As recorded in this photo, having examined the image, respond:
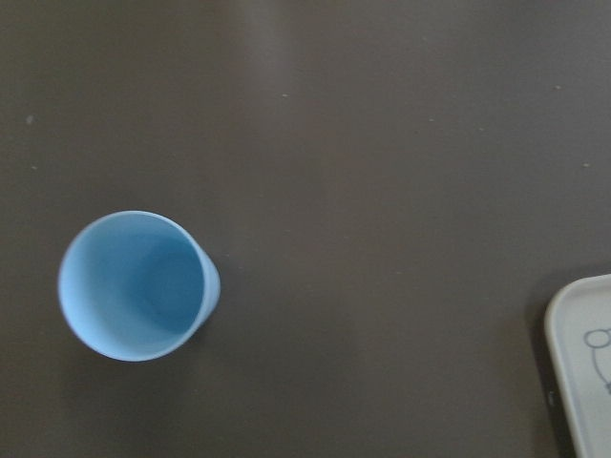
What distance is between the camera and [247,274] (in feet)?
1.021

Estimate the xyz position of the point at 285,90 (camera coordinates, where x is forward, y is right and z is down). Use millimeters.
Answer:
(332, -15, -106)

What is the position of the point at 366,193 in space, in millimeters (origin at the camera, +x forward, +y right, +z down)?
(320, 43, -28)

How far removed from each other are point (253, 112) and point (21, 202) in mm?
180

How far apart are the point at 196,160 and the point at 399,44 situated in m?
0.177

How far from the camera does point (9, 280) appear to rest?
31.2 cm

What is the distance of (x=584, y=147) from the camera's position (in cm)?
32.5

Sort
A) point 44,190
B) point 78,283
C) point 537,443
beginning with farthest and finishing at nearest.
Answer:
point 44,190
point 537,443
point 78,283

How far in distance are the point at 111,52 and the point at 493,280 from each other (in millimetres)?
328

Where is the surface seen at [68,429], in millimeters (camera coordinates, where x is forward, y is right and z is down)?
(297, -159, 133)

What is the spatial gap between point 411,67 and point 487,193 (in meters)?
0.110

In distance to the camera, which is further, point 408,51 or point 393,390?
point 408,51

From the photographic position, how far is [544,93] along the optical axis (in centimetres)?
33.1

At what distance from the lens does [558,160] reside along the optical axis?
0.323 m

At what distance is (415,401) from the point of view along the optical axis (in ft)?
0.978

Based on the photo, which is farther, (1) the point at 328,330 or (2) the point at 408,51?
(2) the point at 408,51

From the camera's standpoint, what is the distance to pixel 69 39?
1.111ft

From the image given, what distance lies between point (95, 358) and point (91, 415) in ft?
0.123

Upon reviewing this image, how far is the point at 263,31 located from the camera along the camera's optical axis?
0.339 m

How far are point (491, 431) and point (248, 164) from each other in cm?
24.7

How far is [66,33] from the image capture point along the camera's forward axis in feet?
1.114

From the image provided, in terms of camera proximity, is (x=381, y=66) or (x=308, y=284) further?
(x=381, y=66)

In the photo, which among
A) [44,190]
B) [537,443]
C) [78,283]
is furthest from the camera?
[44,190]
